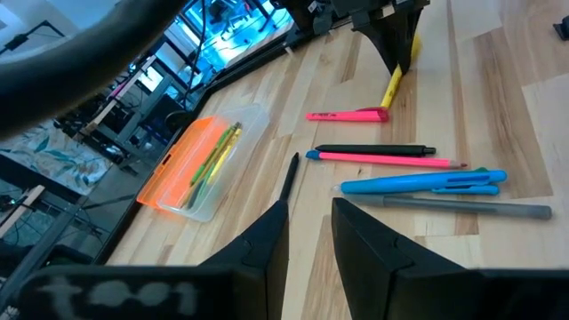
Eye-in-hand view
The fingertips would draw even with the blue pen at <459, 182> after a forward move of 4.0 inches.
Laterally, the black pen at <404, 150> lies away from the gripper tips by 4.0 inches to the right.
The gap between the jaw tips and the pink pencil at <443, 164> is about 7.1 inches.
Centering the claw on the yellow pen at <415, 48> means moving it 6.2 inches to the right and 2.7 inches up.
The distance separating the grey pen at <534, 212> from the fingertips is 6.4 inches.
Measured against the claw, the blue pen at <459, 182> lies right.
